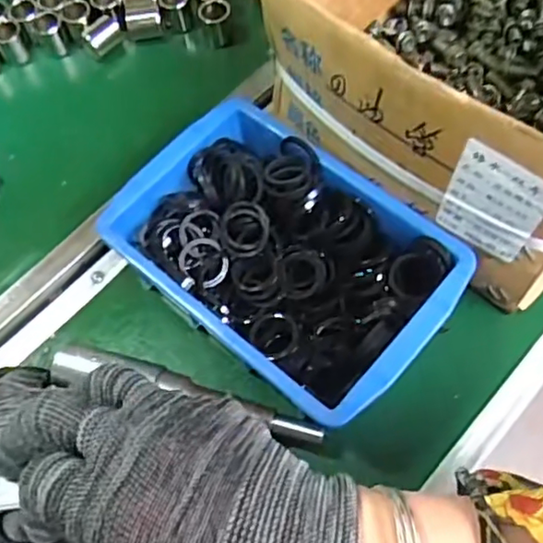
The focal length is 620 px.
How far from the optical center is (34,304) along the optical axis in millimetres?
430

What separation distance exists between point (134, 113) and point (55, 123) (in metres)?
0.06

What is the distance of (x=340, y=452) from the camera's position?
1.240ft

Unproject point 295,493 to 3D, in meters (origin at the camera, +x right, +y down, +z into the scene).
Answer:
(0.008, 0.078, 0.216)

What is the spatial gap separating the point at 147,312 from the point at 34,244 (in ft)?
0.32

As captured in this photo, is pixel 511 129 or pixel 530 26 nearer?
pixel 511 129

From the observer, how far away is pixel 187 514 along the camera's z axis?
0.634ft

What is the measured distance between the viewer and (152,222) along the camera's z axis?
407mm

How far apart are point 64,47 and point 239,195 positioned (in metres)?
0.24

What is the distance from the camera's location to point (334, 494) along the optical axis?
0.728 feet

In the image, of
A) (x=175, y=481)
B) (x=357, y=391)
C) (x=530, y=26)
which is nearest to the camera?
(x=175, y=481)

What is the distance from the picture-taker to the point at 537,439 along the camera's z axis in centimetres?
109.0

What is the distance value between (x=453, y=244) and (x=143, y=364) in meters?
0.20

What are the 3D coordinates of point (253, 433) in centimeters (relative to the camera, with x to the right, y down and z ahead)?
(-0.7, 6.1, 23.0)

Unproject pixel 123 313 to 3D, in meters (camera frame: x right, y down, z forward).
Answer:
(-0.103, 0.030, 0.431)

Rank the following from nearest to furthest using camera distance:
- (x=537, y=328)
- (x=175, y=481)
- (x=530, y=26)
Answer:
(x=175, y=481), (x=537, y=328), (x=530, y=26)

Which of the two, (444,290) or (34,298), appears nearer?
(444,290)

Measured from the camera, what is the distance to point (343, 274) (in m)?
0.40

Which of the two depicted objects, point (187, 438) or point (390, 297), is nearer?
point (187, 438)

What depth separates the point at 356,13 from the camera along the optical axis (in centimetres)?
44.6

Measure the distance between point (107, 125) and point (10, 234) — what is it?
0.12m

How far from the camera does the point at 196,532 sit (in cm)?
19.2

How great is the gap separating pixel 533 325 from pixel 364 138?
16.8cm
